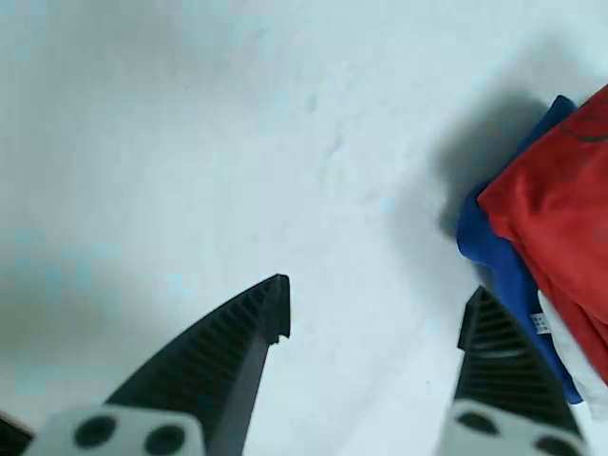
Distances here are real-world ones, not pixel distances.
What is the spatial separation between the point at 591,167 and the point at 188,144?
8.58 inches

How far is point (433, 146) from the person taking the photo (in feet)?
0.905

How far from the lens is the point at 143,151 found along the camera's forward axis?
9.82 inches

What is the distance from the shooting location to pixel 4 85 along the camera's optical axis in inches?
9.25

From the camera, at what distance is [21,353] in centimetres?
24.5

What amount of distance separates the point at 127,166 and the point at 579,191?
0.801 feet

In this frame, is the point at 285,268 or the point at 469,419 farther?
the point at 285,268

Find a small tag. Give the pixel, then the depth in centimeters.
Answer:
[541, 324], 26.9 centimeters

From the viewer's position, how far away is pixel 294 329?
26.8 centimetres

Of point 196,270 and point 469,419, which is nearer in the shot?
point 469,419

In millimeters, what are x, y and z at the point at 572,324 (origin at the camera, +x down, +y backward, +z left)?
(53, -239, -144)

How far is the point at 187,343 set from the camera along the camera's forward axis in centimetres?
10.0

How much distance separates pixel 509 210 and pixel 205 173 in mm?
171

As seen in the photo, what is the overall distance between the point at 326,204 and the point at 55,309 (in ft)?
0.554

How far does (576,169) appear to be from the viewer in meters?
0.219

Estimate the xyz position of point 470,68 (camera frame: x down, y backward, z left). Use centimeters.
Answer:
(-10.3, -27.7, -10.1)

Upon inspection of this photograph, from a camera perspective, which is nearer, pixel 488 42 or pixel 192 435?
pixel 192 435

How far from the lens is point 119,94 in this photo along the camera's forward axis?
0.806ft
